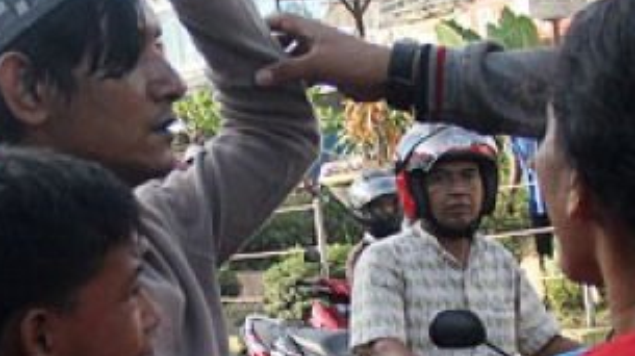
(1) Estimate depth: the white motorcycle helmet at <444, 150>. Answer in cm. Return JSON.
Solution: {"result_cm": 443.7}
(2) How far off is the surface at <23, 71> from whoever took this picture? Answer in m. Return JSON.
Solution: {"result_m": 2.698}
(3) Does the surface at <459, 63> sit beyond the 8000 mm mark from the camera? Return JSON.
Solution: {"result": false}
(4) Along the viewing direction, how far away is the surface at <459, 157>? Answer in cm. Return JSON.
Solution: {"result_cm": 444.9}
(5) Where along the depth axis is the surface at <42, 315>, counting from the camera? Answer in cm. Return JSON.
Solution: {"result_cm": 251.5}
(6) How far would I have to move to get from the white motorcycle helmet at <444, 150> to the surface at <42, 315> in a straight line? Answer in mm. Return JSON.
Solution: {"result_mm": 2041}
